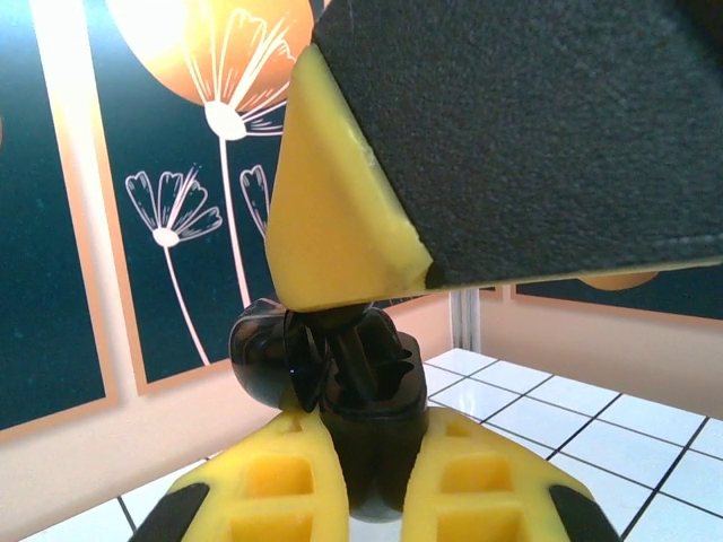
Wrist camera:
the black charging case seen at (367, 385) observed depth = 8.8 cm
distant one of the point at (515, 305), the point at (114, 120) = the point at (515, 305)
farther item, the point at (292, 167) vs the point at (89, 281) = the point at (89, 281)
the point at (20, 224)/the point at (697, 449) closer to camera = the point at (20, 224)
